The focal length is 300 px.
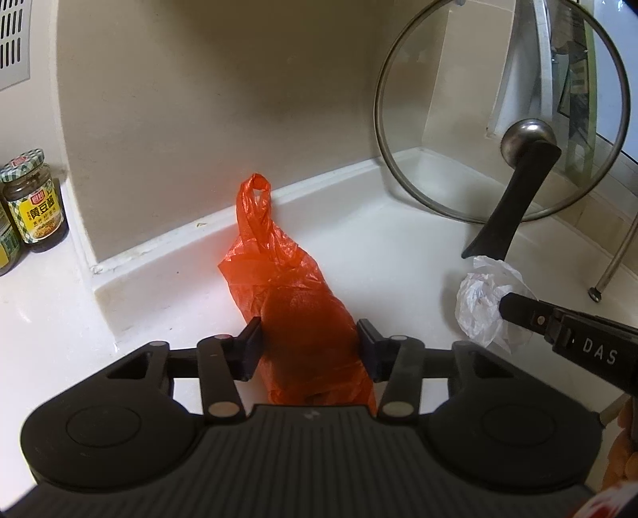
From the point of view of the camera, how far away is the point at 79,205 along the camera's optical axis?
129mm

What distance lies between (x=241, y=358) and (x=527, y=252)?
416mm

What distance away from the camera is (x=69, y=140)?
0.107 m

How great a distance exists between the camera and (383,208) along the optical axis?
37.4 centimetres

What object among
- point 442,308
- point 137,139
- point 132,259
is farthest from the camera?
point 442,308

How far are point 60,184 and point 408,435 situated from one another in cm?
36.3

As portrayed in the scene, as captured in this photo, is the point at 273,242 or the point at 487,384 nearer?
the point at 487,384

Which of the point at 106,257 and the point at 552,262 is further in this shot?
the point at 552,262

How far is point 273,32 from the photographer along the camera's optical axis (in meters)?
0.161

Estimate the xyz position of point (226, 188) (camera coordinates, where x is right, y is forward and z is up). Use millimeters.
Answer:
(-62, 208, 45)

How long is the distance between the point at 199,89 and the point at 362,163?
22.0 cm

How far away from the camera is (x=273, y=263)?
6.67 inches

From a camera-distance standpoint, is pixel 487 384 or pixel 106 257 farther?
pixel 106 257

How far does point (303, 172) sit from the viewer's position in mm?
266

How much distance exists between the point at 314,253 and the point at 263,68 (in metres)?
0.170

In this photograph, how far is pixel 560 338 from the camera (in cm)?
10.8

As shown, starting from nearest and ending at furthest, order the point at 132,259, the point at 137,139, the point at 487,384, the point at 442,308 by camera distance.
1. the point at 487,384
2. the point at 137,139
3. the point at 132,259
4. the point at 442,308

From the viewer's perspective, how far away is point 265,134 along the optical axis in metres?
0.209

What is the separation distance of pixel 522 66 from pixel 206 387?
0.545m

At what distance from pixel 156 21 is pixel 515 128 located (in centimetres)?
30.0

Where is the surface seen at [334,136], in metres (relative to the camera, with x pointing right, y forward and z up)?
(0.022, 0.271, 0.109)

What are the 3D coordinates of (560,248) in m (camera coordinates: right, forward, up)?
(0.375, 0.335, 0.005)

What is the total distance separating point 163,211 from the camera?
177 mm
